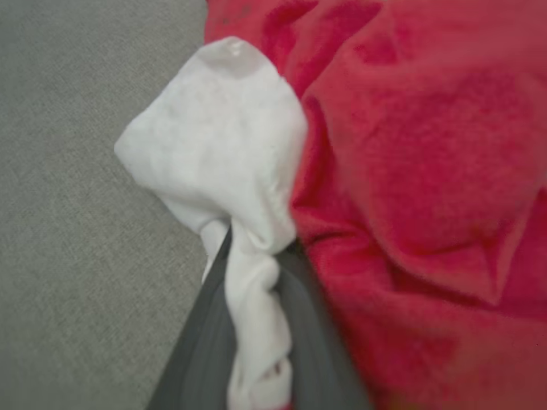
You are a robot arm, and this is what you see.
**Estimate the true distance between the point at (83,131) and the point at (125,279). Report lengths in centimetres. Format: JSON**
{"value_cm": 8.5}

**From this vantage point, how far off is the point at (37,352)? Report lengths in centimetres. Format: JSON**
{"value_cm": 10.9}

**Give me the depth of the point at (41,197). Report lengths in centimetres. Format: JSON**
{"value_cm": 12.7}

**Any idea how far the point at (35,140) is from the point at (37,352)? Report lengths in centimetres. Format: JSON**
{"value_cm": 10.6}

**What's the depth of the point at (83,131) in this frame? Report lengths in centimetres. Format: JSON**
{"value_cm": 14.1}

